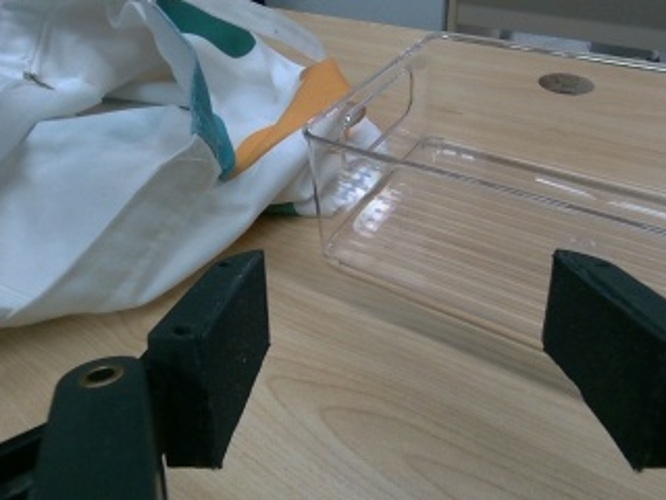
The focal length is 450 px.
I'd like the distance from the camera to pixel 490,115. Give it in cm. 36.5 cm
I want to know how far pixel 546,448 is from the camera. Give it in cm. 16.6 cm
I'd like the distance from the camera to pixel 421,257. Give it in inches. 9.7 in
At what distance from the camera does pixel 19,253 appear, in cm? 27.1 cm
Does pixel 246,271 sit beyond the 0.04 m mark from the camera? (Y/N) Y
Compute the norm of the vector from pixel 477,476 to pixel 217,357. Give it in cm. 13.2 cm
